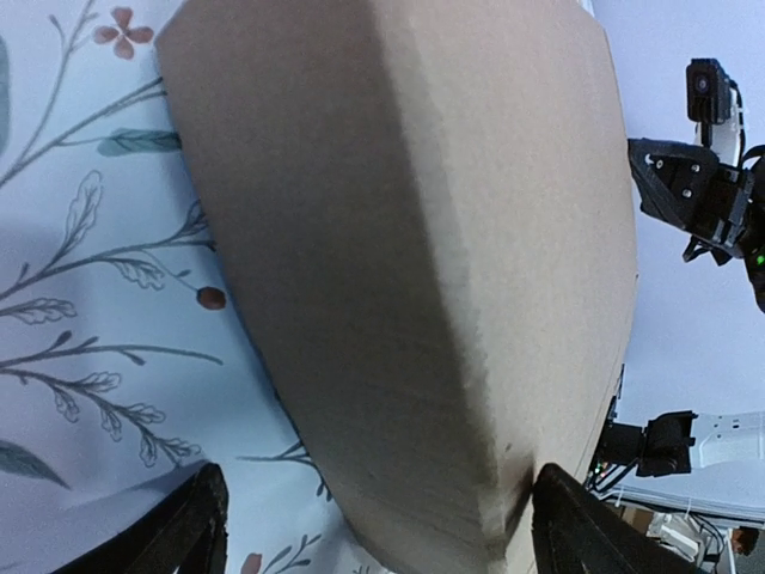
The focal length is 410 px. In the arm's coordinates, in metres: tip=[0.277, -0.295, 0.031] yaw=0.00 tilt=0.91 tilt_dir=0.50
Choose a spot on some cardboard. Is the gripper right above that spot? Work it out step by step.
Cardboard: at (408, 164)
Where the gripper would land: (379, 491)
Offset right in the image ≈ -0.026 m (as if seen from straight overhead; perspective puts the point's pixel right of the landing spot)
Offset up in the image ≈ 0.070 m
Image right, in the arm's axes = (cos(yaw), sin(yaw)) = (cos(0.00), sin(0.00)) = (1.000, 0.000)
Image up, in the arm's axes = (-sin(yaw), cos(yaw)) = (0.000, 1.000)
Move = offset right × image right + offset up × image up = -0.026 × (1.000, 0.000) + 0.070 × (0.000, 1.000) = (-0.026, 0.070) m
Goal = tip + move = (0.277, -0.295) + (-0.026, 0.070) = (0.251, -0.225) m
Distance to move = √((-0.026)² + 0.070²) = 0.075 m
Lined up (within 0.02 m)? 0.075 ≥ 0.02, so no
